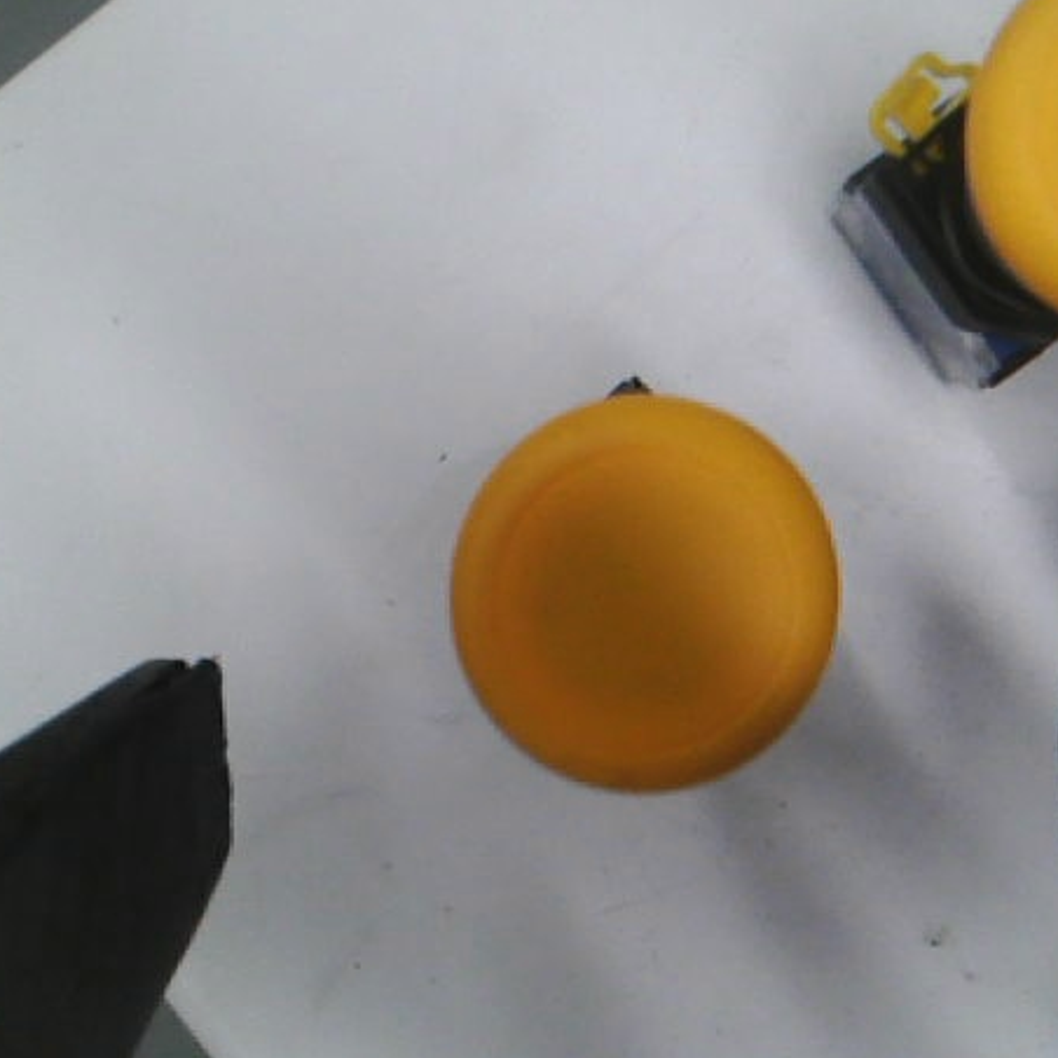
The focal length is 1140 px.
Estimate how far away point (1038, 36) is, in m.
0.110
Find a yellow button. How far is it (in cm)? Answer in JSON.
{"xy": [644, 600], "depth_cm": 10.9}
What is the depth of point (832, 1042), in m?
0.186
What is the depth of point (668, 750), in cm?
11.0
